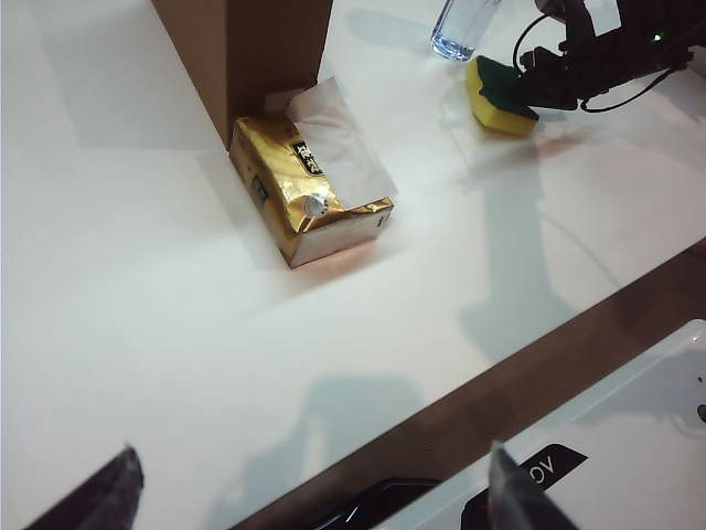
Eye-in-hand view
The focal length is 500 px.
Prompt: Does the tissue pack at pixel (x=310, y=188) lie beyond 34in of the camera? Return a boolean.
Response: false

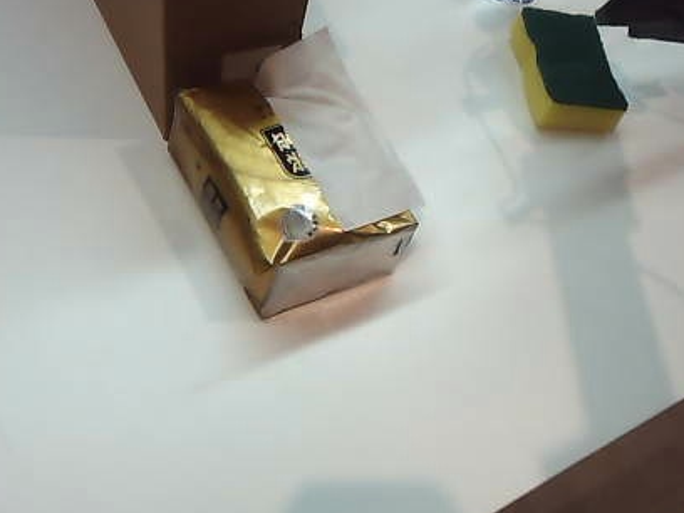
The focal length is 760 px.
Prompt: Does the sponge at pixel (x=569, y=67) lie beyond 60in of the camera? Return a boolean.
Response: false

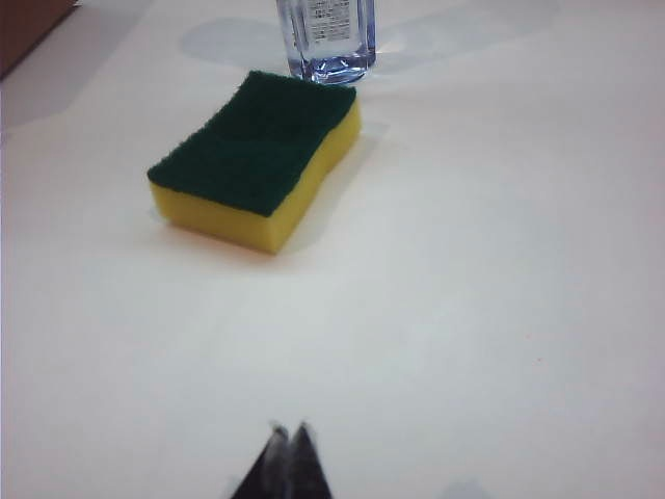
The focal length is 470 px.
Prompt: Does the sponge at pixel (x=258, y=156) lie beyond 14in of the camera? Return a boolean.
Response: false

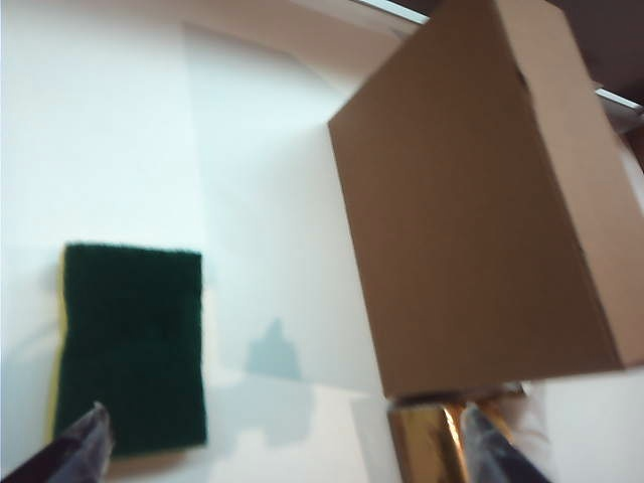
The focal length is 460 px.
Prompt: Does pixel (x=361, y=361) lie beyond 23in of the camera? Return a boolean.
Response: false

